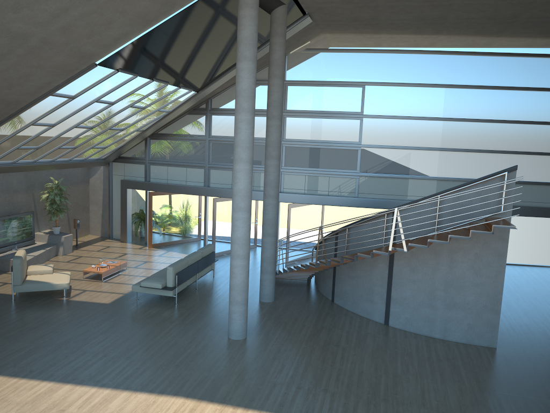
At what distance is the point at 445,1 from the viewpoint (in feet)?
34.6

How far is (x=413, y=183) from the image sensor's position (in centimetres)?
1459

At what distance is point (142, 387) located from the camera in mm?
7449

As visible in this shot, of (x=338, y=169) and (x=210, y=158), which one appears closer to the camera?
(x=338, y=169)

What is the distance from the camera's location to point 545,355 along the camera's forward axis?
9.26m

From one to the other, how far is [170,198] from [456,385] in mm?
11745

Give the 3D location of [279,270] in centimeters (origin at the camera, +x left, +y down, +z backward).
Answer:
(-11, 157, -1175)

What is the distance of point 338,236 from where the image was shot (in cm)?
1155

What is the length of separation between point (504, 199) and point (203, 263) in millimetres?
7402

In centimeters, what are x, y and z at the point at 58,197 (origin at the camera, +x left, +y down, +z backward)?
(693, -28, -1526)

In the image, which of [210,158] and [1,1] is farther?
[210,158]

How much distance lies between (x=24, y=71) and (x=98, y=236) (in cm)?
1055

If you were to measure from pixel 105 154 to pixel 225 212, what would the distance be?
4616 millimetres

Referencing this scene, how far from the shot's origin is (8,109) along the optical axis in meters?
9.63

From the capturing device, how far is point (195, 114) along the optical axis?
15.9m

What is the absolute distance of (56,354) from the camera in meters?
8.44

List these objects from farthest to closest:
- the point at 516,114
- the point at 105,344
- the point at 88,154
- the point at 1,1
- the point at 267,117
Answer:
the point at 88,154 → the point at 516,114 → the point at 267,117 → the point at 105,344 → the point at 1,1

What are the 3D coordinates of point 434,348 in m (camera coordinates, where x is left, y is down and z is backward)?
(-3.15, 2.79, -9.38)

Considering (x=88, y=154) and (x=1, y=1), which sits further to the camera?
(x=88, y=154)

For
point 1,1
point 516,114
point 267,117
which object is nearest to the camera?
point 1,1

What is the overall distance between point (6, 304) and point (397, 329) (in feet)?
28.6

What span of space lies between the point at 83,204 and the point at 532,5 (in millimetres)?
15412

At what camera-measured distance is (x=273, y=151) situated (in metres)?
11.1
